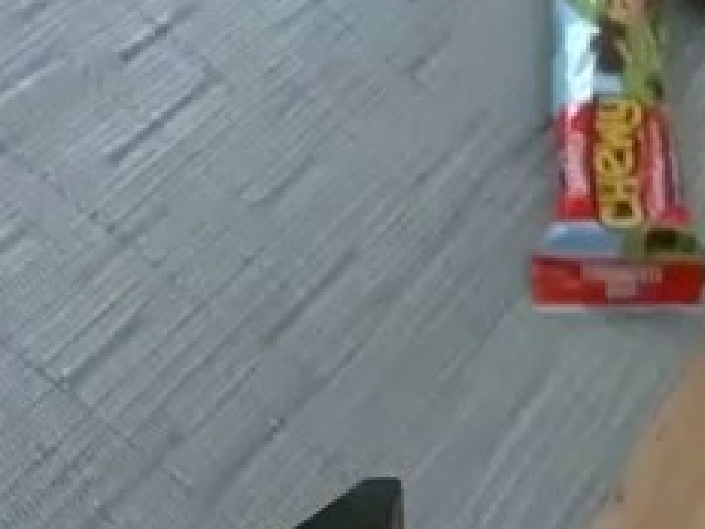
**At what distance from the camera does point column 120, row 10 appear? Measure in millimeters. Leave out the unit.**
233

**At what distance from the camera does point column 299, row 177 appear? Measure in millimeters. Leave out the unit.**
224

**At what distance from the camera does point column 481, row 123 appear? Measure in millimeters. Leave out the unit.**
243

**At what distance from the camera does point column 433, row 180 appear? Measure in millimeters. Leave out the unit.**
231

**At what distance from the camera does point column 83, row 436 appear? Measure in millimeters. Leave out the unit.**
187

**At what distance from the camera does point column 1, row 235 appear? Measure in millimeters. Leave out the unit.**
202

